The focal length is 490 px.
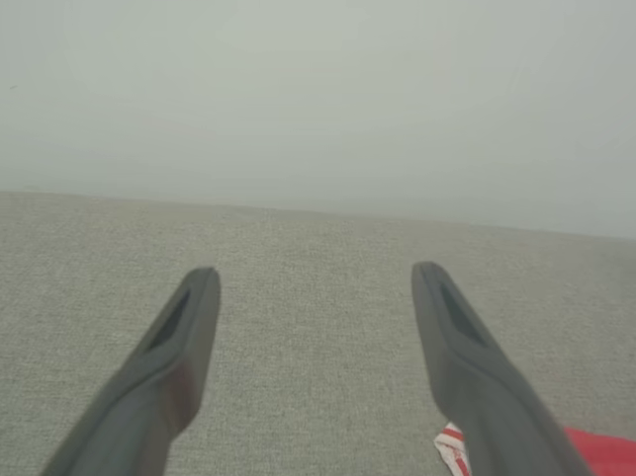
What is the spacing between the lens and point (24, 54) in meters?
0.56

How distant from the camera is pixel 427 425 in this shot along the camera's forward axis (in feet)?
0.85

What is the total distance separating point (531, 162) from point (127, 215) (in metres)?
0.51

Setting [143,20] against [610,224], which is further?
[610,224]

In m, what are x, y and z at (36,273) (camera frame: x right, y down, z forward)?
(-0.196, 0.024, 0.343)

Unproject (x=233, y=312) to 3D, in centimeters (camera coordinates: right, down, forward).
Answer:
(-5.5, 4.9, 32.3)

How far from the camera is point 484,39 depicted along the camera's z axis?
56.4cm

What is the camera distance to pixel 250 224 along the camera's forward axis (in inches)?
17.44

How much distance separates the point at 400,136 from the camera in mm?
620

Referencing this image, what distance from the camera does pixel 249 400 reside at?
0.865 ft

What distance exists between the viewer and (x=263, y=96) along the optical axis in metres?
0.59

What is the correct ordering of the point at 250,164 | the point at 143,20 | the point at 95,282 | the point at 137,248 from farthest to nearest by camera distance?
the point at 250,164 → the point at 143,20 → the point at 137,248 → the point at 95,282

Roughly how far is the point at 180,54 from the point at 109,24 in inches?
3.17

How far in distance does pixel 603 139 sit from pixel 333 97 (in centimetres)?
36.9

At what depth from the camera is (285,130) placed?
24.03 inches

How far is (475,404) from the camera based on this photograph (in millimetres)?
73

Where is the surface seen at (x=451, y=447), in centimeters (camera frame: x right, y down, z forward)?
(6.8, 10.7, 24.4)

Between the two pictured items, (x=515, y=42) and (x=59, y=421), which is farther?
(x=515, y=42)

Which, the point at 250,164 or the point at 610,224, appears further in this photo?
the point at 610,224

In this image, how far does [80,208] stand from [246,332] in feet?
0.76

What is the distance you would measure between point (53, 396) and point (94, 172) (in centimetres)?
43.7

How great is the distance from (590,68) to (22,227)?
640mm

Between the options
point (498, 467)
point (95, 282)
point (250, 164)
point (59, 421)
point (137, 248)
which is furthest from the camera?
point (250, 164)
